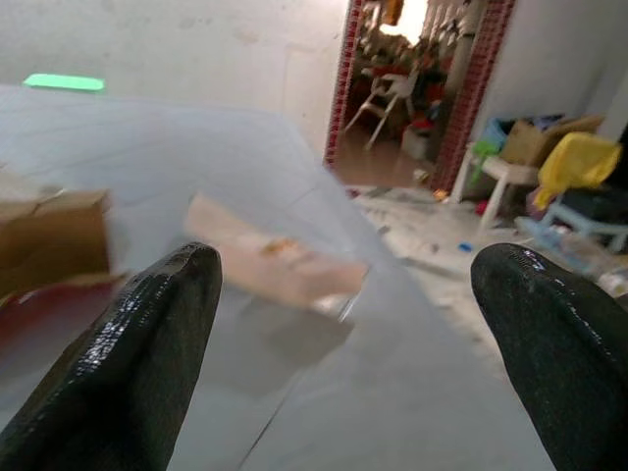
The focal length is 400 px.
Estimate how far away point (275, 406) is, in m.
0.196
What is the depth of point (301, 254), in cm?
28.0
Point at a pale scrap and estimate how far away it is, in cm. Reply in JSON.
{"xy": [276, 259], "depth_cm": 27.4}
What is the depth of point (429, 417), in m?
0.204
